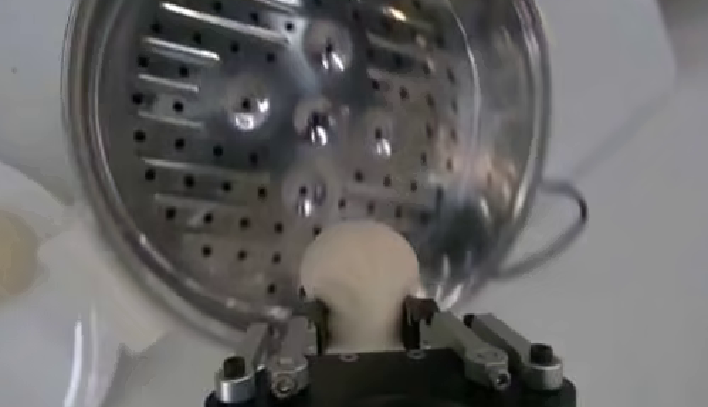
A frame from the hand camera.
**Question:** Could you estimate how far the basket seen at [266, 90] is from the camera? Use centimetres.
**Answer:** 31.9 cm.

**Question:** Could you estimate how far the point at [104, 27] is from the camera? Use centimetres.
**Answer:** 24.8 cm.

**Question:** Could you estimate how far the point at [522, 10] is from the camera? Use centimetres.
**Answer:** 30.7 cm.

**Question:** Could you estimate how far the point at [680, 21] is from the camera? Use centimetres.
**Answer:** 68.0 cm.

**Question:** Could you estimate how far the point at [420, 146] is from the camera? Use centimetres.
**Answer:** 36.6 cm.

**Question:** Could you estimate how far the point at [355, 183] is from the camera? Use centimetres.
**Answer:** 34.9 cm.

